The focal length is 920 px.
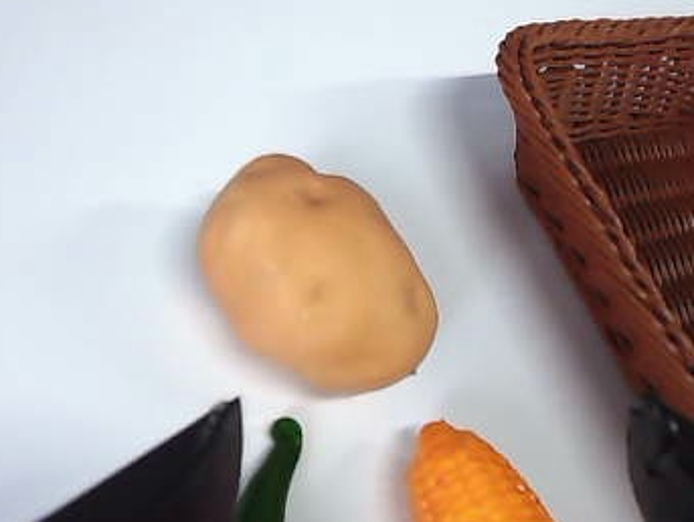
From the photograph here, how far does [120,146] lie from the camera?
1.242 feet

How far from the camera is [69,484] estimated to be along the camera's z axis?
30.3cm

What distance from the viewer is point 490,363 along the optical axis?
377 millimetres

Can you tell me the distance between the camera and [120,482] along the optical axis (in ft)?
0.350

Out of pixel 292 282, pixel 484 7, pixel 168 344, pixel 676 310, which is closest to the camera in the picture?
pixel 292 282

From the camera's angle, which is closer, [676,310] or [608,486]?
[608,486]

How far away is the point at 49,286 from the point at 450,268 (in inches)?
6.32

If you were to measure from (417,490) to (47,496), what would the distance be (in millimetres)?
116

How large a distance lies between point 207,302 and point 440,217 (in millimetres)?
116

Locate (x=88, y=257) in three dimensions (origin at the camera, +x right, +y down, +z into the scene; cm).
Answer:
(-9.4, -0.1, 34.8)

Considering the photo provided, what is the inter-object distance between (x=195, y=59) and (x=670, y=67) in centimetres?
22.4

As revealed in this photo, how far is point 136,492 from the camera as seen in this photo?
103mm

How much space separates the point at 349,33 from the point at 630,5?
204mm

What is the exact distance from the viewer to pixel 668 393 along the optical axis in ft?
1.092

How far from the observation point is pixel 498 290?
0.399 meters

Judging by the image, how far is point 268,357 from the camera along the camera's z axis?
31.8 cm

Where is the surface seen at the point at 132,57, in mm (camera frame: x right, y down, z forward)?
(-91, -88, 405)

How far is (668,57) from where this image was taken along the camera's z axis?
1.388 feet

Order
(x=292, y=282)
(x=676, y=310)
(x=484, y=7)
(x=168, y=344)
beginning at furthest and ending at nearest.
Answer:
(x=484, y=7) → (x=676, y=310) → (x=168, y=344) → (x=292, y=282)

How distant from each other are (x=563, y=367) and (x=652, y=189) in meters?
0.112

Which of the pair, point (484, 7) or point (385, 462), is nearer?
point (385, 462)

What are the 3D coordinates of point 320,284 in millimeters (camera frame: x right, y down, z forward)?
(-8, 8, 301)

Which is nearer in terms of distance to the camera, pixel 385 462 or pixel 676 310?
pixel 385 462
